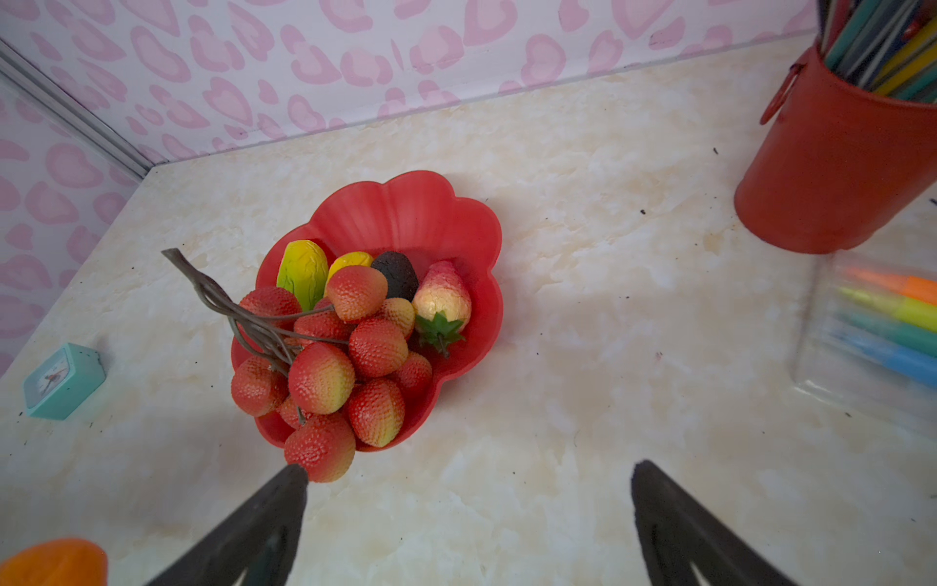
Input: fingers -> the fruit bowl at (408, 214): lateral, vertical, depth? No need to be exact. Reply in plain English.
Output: Looks like 56 mm to the left, 1 mm up and 282 mm forward.
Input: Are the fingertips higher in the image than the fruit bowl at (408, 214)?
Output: No.
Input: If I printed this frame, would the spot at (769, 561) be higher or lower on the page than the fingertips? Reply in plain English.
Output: In the frame, the spot at (769, 561) appears lower than the fingertips.
